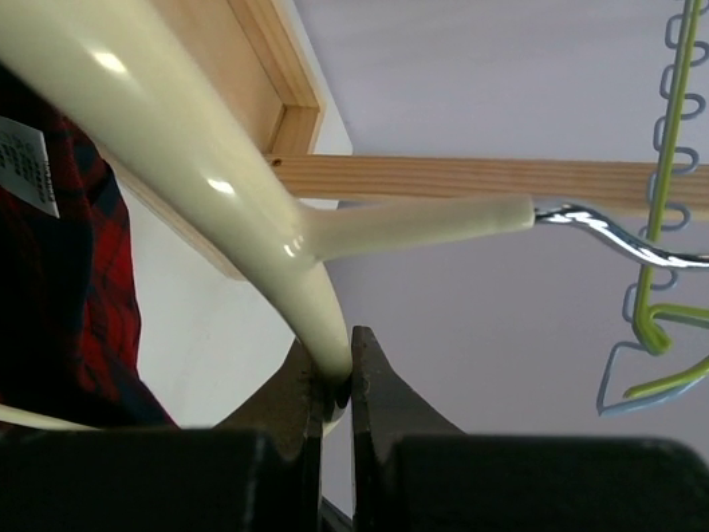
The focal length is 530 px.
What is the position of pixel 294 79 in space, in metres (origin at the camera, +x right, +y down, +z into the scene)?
(-0.067, -0.205, 0.579)

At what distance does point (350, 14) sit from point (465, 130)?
0.256m

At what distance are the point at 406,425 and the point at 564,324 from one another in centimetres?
71.0

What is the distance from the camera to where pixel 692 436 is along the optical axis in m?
0.633

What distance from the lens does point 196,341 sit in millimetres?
509

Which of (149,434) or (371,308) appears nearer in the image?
(149,434)

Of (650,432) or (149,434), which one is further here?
(650,432)

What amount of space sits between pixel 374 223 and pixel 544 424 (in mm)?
668

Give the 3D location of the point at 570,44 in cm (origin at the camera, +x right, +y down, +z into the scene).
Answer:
(25.2, -25.8, 61.6)

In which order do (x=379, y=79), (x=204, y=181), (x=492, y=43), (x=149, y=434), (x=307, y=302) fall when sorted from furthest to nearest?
(x=379, y=79) → (x=492, y=43) → (x=307, y=302) → (x=204, y=181) → (x=149, y=434)

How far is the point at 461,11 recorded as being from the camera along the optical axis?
0.603m

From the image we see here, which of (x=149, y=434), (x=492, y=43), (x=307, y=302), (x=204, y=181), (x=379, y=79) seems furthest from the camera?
(x=379, y=79)

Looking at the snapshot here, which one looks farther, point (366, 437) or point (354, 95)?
point (354, 95)

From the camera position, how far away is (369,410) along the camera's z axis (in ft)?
0.285

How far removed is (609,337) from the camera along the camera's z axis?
2.318 ft

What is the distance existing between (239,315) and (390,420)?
0.517 meters

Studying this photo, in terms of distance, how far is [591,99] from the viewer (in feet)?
2.257

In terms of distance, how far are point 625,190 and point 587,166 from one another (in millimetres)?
41

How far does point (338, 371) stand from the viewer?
10.6 centimetres

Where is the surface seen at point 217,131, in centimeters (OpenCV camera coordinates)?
(-1.8, -1.7, 6.8)

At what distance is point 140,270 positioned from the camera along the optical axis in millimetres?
427

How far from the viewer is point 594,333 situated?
0.714 metres

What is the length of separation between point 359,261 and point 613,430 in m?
0.429
